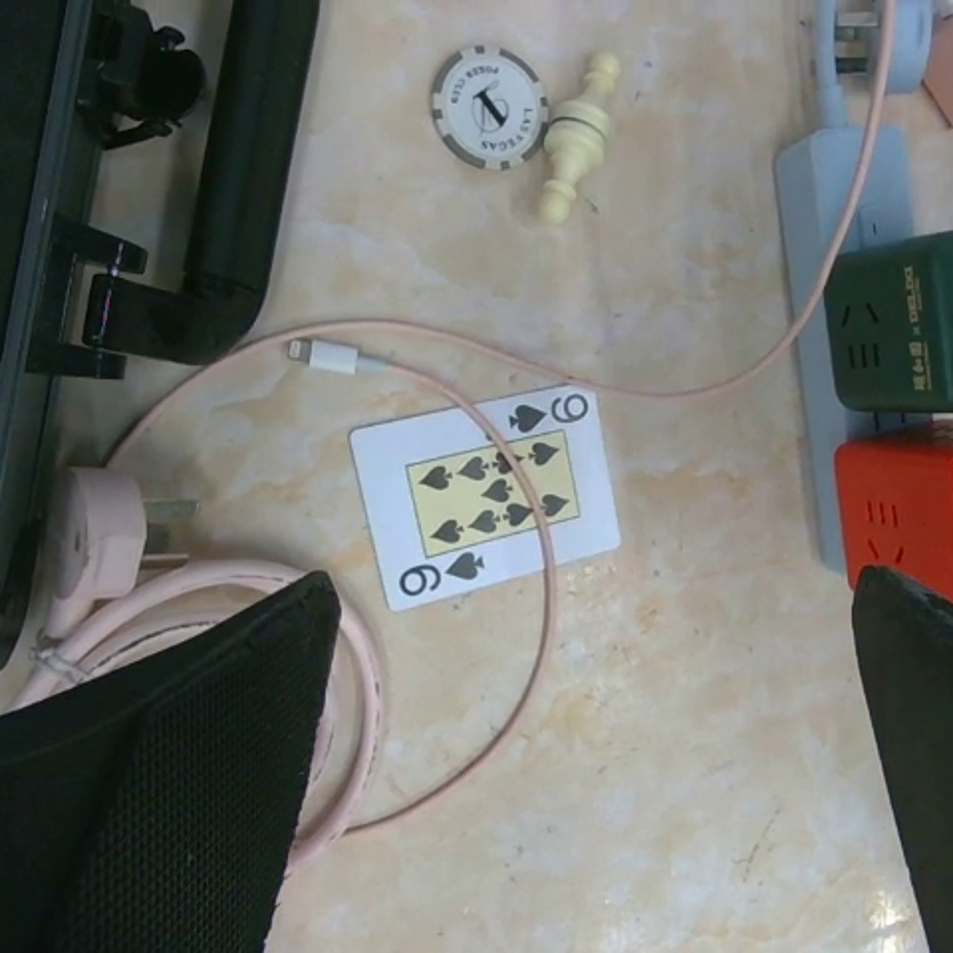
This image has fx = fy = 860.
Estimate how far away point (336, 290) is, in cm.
27.5
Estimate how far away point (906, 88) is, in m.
0.33
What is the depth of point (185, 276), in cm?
23.7
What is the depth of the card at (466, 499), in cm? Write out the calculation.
True span ~ 8.7 cm
Edge pixels: (370, 522), (608, 467)
Apparent span = sqrt((608 - 370)**2 + (522 - 467)**2) = 244 px
Distance from the camera = focal length * true span / apparent span = 860 * 8.7 / 244 = 30.7 cm
